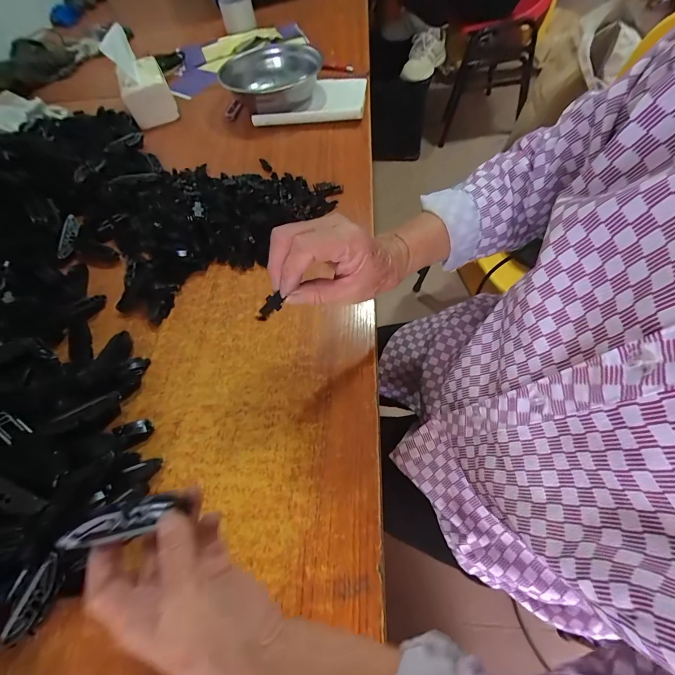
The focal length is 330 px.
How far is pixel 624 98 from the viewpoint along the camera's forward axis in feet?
0.753

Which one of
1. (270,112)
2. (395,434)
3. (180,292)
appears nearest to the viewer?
(180,292)

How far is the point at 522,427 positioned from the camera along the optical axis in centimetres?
24.7

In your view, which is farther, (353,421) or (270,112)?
(270,112)

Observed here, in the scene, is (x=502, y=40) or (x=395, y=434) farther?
(x=502, y=40)

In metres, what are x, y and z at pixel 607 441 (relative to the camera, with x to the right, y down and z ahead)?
(0.151, 0.059, 0.186)

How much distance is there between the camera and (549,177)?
0.980 ft

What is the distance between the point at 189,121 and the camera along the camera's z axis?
68.6 cm

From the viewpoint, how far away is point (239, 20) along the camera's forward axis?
91.6cm

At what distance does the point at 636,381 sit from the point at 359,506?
0.242 metres

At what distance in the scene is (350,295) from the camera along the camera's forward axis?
0.272 m

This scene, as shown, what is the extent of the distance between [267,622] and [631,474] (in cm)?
22.8

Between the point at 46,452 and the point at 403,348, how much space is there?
1.405ft

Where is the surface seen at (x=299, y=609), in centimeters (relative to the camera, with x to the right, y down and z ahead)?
(-3.2, 23.1, 28.1)

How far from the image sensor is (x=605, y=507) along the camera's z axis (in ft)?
0.629

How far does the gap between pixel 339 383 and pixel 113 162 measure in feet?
1.855

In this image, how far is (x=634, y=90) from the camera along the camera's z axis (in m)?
0.224

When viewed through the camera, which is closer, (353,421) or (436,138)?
(353,421)

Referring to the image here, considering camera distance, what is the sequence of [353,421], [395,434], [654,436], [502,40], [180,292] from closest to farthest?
1. [654,436]
2. [353,421]
3. [180,292]
4. [395,434]
5. [502,40]

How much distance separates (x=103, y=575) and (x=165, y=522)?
0.052 m

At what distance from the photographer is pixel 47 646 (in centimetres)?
28.2

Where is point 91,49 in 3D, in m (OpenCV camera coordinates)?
(-0.651, -0.762, 0.877)

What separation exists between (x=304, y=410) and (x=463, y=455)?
16.8 centimetres
